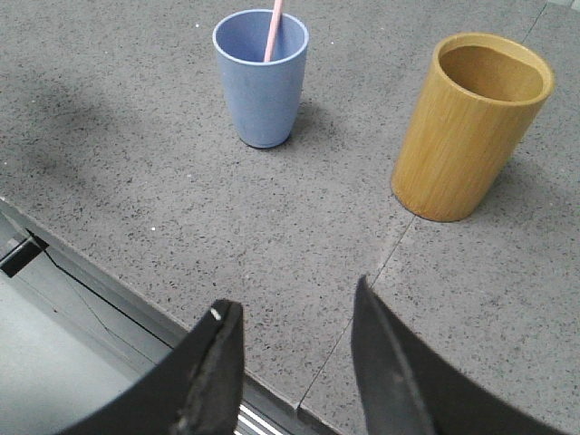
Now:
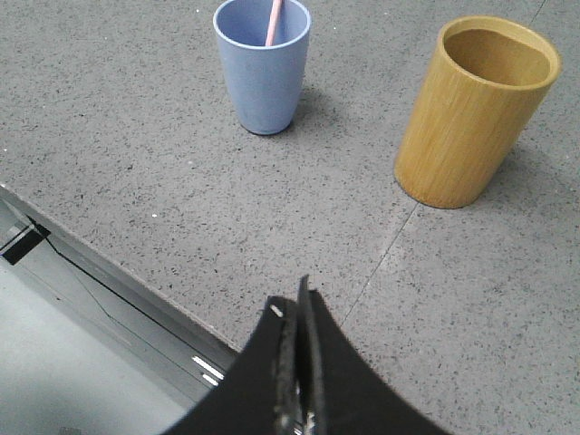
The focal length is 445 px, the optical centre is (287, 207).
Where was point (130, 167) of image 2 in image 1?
[129, 180]
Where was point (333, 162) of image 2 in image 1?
[330, 175]
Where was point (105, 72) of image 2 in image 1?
[105, 86]
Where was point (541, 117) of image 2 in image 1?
[536, 131]
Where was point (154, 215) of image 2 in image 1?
[153, 228]
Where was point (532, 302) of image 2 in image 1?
[529, 315]
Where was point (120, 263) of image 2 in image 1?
[119, 276]
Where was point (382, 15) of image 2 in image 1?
[379, 31]
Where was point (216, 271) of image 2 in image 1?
[214, 284]
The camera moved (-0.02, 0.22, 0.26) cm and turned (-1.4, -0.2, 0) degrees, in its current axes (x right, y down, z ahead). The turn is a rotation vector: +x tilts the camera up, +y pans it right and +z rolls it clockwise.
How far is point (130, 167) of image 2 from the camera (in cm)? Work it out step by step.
Same point in image 1: (129, 180)
Lens distortion: small
Without the rotation = (129, 180) rotated by (1.4, 0.2, 0) degrees = (130, 169)
Disparity in y = 169 - 167 = 2 px, too small to triangulate
Depth by eye ≈ 40.5 cm
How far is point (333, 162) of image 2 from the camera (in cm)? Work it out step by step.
Same point in image 1: (330, 175)
Lens distortion: small
Without the rotation = (330, 175) rotated by (1.4, 0.2, 0) degrees = (332, 164)
Disparity in y = 164 - 162 = 2 px, too small to triangulate
Depth by eye ≈ 41.5 cm
